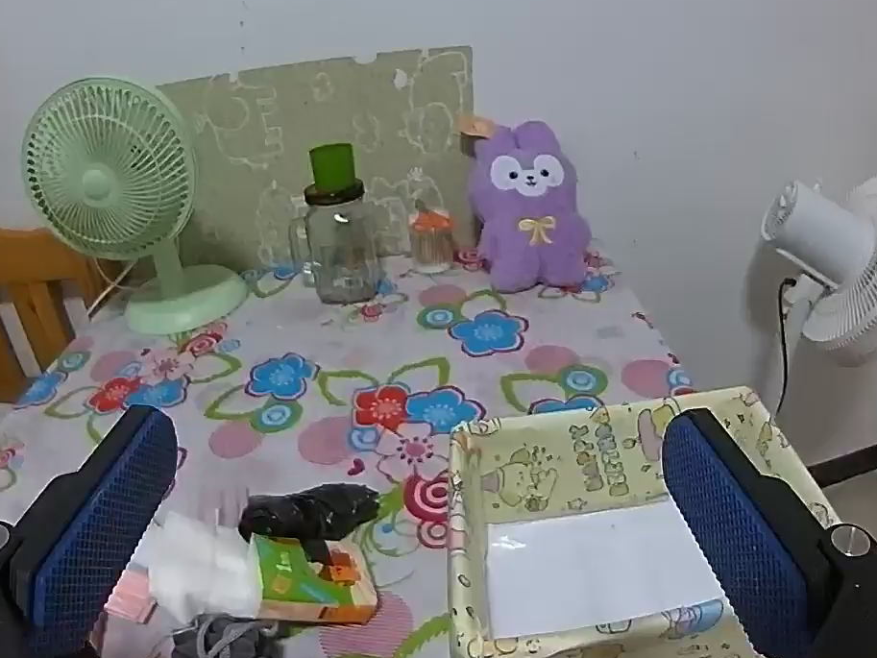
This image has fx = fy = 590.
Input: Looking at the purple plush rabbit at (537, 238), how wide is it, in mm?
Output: 122 mm.
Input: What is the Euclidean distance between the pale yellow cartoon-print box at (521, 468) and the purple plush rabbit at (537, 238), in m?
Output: 0.379 m.
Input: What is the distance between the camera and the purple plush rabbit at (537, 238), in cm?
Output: 68.5 cm.
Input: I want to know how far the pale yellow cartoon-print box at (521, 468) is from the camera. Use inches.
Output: 13.5 in.
